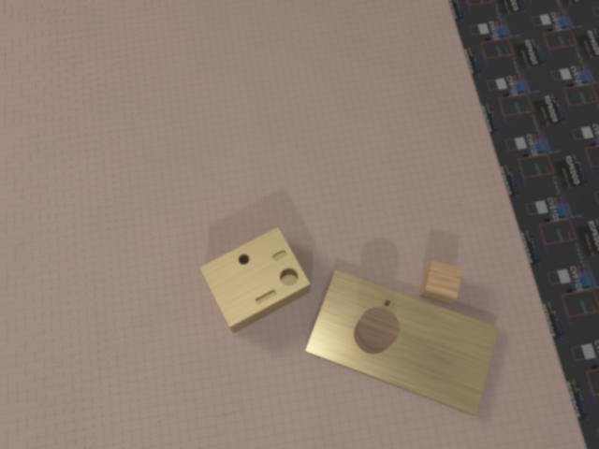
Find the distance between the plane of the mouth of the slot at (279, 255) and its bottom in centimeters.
About 0.7 cm.

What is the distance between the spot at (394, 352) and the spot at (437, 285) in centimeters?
About 7.8 cm.

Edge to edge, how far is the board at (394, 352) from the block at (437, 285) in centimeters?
About 0.5 cm.

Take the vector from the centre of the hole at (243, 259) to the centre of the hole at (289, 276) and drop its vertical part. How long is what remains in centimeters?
About 4.8 cm.

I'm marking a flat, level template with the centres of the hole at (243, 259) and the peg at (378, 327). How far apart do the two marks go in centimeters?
About 14.5 cm.

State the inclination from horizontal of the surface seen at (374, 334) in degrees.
About 0°.

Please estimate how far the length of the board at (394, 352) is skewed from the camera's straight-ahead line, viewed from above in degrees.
About 69°.

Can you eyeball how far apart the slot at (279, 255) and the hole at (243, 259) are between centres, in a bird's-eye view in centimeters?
About 3.5 cm.

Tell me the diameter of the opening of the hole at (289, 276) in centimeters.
About 1.8 cm.

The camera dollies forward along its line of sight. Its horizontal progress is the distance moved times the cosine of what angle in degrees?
About 71°.

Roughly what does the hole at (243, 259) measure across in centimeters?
About 1.1 cm.

